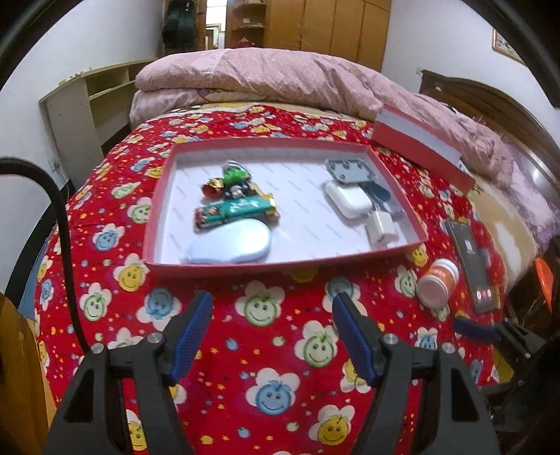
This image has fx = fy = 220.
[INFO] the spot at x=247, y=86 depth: 0.56 metres
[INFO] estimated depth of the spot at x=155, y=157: 0.29 metres
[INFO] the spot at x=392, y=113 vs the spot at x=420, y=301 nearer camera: the spot at x=420, y=301
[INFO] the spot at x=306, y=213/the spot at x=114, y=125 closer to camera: the spot at x=306, y=213
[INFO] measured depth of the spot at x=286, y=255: 0.20 metres
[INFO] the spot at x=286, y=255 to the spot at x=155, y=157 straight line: 0.26 metres
